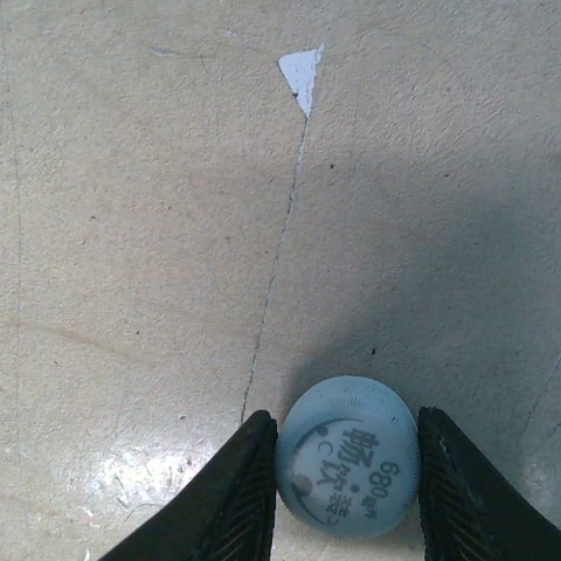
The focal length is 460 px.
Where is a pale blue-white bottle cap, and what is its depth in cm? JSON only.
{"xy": [348, 457], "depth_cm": 8.8}
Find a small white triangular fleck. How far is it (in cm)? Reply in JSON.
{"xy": [300, 67], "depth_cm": 9.8}
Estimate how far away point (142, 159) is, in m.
0.10
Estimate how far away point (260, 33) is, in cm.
9.9
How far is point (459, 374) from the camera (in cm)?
9.7
